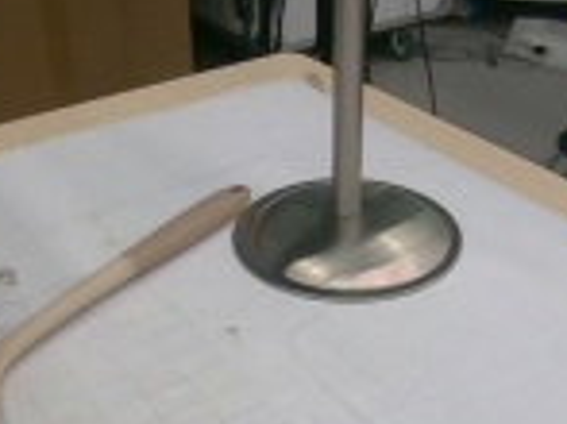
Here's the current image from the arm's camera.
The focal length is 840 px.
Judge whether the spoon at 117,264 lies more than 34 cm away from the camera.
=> yes
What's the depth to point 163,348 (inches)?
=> Around 18.0 in.
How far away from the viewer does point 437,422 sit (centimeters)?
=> Point 437,422 sits about 40.4 cm away.
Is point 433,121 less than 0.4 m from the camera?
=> no
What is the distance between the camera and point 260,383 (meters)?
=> Point 260,383 sits about 0.430 m away.
